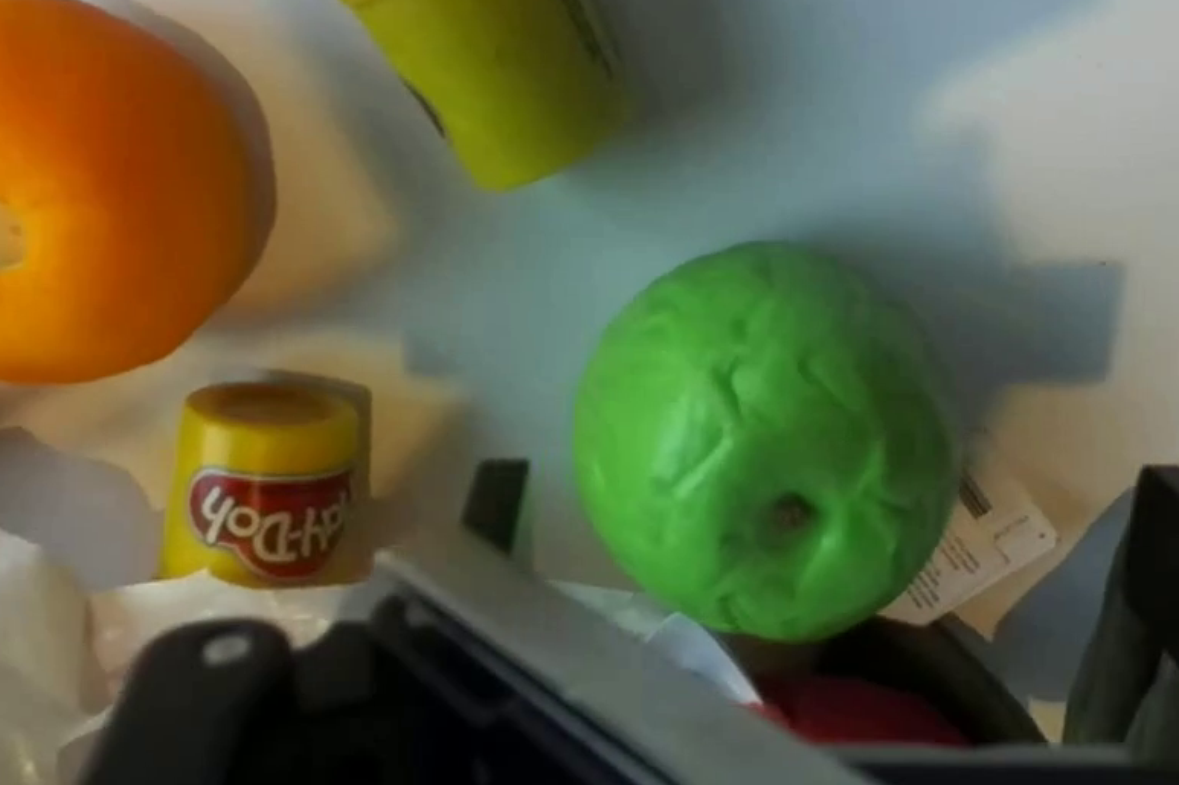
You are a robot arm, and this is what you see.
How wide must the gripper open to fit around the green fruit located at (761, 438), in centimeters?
About 7.6 cm, judging by the image.
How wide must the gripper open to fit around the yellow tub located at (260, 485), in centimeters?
About 3.8 cm, judging by the image.
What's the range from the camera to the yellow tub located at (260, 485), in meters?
Around 0.237 m.
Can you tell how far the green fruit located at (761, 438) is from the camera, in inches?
Looks like 7.8 in.
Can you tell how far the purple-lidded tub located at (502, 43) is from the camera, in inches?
Its depth is about 7.8 in.
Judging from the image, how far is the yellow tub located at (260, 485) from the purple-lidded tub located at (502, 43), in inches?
About 4.2 in, straight-line.
